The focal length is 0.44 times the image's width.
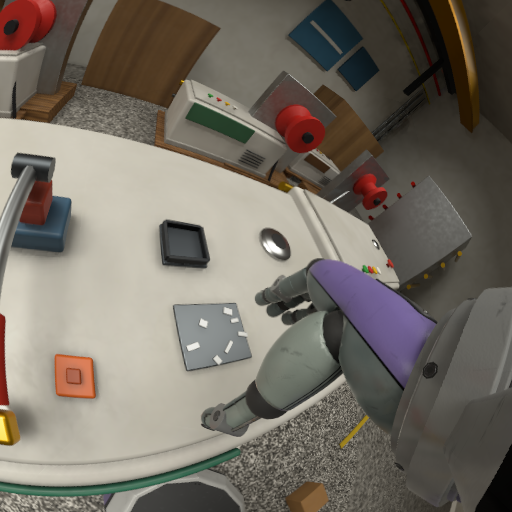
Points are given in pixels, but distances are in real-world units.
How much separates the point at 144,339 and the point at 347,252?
1219 millimetres

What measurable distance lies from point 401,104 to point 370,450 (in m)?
6.89

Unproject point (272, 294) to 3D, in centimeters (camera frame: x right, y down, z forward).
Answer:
(1.3, 3.0, 17.2)

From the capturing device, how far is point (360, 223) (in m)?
1.96

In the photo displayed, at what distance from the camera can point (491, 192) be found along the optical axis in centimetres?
291.4

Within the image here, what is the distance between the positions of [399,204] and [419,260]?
3.451ft

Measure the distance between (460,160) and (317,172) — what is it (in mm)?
4008

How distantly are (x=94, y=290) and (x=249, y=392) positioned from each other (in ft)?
1.08

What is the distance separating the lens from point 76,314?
0.26 metres

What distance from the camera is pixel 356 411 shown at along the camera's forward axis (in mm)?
1556

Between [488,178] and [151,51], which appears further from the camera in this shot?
[488,178]

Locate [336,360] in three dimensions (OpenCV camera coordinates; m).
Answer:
(0.030, 0.038, 0.073)

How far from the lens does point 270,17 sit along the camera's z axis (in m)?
2.07

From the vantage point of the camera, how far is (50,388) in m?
0.17

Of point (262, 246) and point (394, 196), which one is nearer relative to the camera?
point (262, 246)

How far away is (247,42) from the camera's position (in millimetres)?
2435

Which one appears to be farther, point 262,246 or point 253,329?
point 262,246

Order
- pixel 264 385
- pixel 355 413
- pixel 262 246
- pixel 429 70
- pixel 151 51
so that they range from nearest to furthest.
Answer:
pixel 264 385, pixel 262 246, pixel 355 413, pixel 151 51, pixel 429 70

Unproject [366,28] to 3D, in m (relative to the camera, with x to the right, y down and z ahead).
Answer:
(2.071, -4.263, 2.257)

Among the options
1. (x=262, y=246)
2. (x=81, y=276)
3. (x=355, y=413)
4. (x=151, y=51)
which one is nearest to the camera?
(x=81, y=276)

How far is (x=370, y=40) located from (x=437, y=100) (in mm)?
3038

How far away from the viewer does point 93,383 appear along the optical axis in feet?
0.70

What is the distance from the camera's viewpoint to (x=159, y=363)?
303mm
